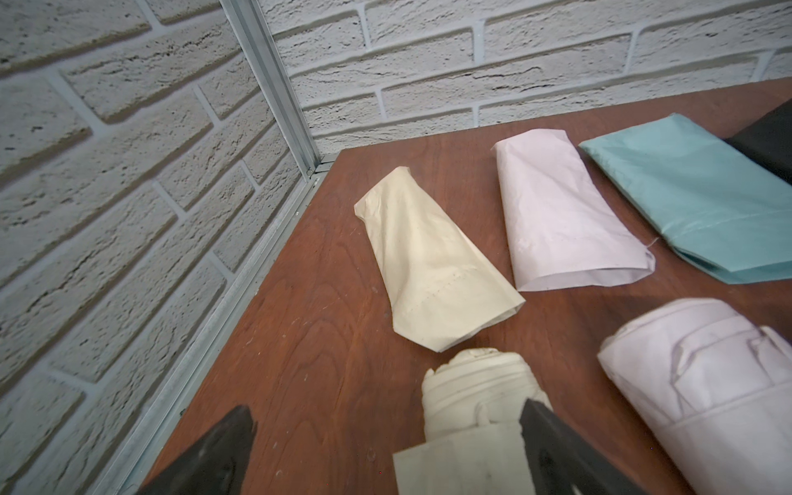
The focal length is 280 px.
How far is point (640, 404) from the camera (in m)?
0.130
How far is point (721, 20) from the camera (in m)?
0.313
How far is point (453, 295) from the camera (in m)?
0.195
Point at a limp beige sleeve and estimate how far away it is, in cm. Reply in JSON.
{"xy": [432, 265], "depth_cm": 20.7}
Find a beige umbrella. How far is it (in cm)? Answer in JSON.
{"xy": [475, 398], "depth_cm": 12.8}
